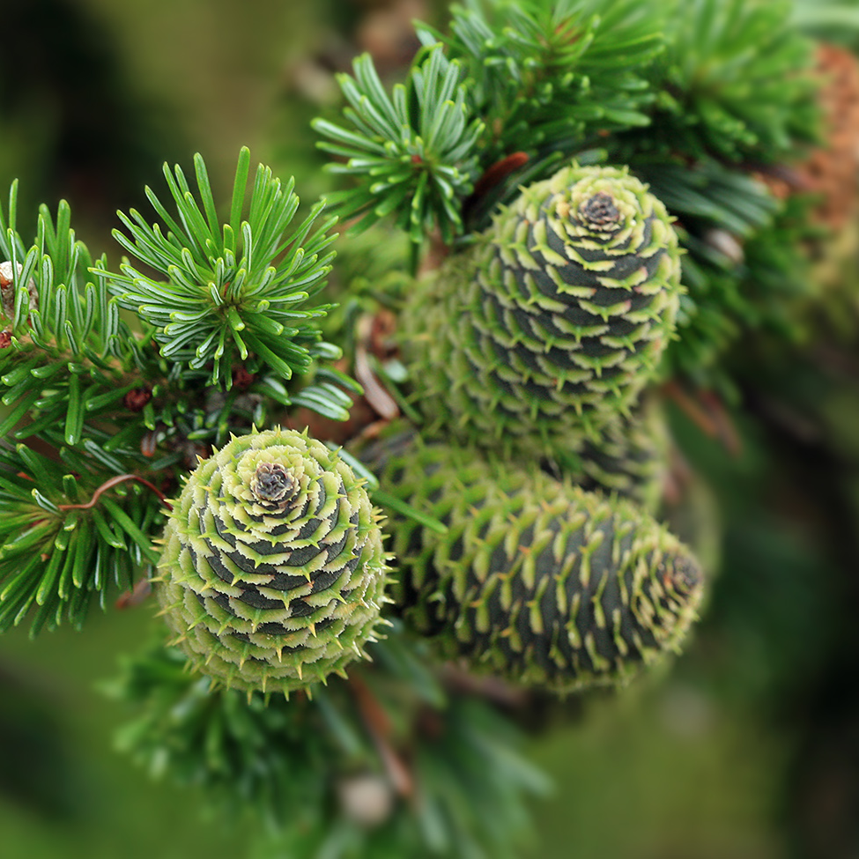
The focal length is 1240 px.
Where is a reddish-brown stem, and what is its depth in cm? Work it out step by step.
Position in the image: (381, 736)
Opposite edges: (349, 671), (410, 797)
Apparent size = √((410 − 349)² + (797 − 671)²) = 140 px
Physical size ≈ 2.8 cm
Distance from the camera = focal length × physical size ÷ apparent size = 1240 × 2.8 ÷ 140 = 24.8 cm
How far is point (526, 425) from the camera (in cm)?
20.2
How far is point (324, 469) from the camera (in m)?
0.177
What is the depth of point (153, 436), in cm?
19.2
